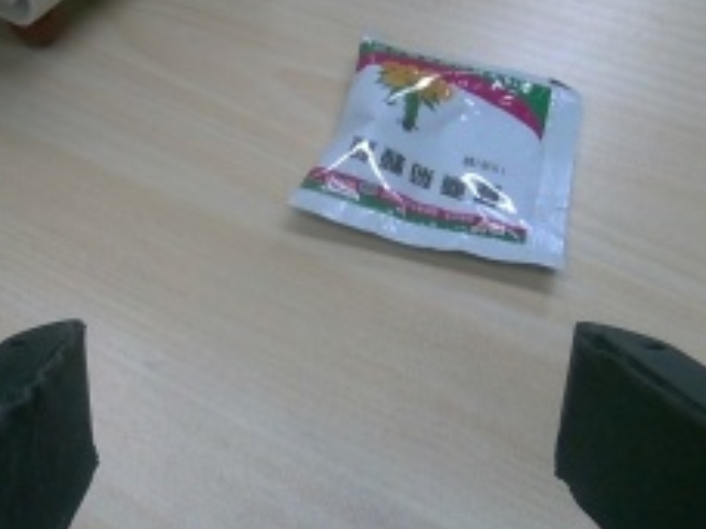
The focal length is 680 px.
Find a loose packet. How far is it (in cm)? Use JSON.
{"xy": [444, 150], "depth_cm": 18.5}
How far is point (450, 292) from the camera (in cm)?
16.6
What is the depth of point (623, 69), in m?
0.22
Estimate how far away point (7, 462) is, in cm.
7.0
